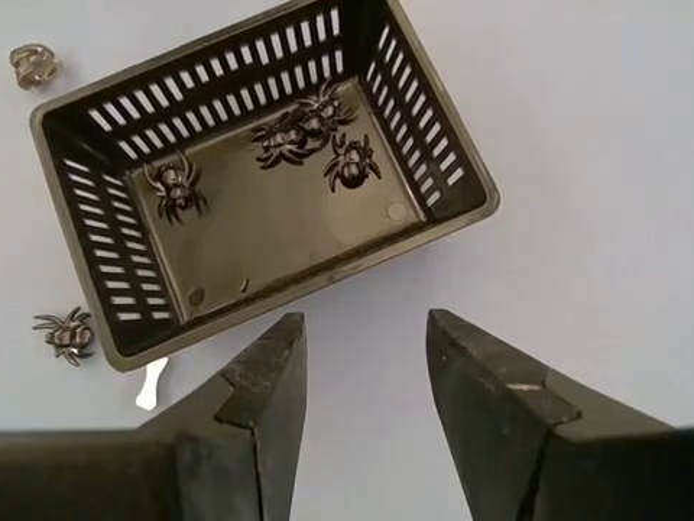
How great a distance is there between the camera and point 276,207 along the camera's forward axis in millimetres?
229

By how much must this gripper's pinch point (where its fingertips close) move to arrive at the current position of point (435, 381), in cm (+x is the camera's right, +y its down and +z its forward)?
(1.4, 0.6, -1.2)

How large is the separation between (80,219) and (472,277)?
17.2cm

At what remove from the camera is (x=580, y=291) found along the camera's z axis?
0.226 metres

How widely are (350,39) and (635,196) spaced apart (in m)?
0.154

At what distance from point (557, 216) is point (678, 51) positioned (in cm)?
10.8

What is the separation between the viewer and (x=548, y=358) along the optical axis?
0.220 m

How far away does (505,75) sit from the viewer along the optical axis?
243mm

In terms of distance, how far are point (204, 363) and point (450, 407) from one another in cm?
15.5

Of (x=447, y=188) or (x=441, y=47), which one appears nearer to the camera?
(x=447, y=188)

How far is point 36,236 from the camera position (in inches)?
8.97

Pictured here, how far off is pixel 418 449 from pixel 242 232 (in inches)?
5.08

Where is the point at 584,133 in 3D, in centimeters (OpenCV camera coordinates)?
(11.7, -6.2, 23.8)

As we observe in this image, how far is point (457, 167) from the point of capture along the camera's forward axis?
0.188 m

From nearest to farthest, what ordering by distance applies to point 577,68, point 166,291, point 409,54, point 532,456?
point 532,456 → point 409,54 → point 166,291 → point 577,68

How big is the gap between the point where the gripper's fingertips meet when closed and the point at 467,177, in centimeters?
9.9

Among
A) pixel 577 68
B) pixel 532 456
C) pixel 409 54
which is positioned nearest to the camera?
pixel 532 456

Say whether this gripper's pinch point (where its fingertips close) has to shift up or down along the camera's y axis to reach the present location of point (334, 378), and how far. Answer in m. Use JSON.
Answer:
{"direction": "down", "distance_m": 0.036}

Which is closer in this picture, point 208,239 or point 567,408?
point 567,408

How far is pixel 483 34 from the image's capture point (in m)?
0.247

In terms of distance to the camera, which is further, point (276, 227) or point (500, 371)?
point (276, 227)

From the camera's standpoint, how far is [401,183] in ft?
0.753

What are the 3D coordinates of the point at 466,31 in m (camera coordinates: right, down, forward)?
(0.061, -0.119, 0.247)

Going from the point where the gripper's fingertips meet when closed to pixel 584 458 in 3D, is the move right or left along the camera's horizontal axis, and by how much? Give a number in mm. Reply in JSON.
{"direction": "right", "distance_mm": 22}

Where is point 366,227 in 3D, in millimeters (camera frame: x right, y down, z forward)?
(9, -15, 226)

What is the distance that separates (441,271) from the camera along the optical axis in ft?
0.742

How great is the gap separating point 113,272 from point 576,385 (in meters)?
0.172
